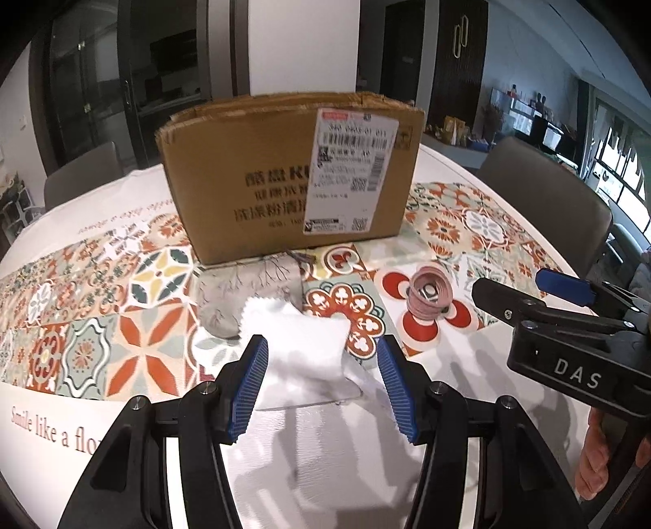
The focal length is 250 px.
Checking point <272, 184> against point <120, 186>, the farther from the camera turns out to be point <120, 186>.
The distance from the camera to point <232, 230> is 0.22 meters.
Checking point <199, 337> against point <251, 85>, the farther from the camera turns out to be point <251, 85>.
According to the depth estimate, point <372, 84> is 2.67 meters from the camera.
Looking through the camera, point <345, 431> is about 0.15 meters away.
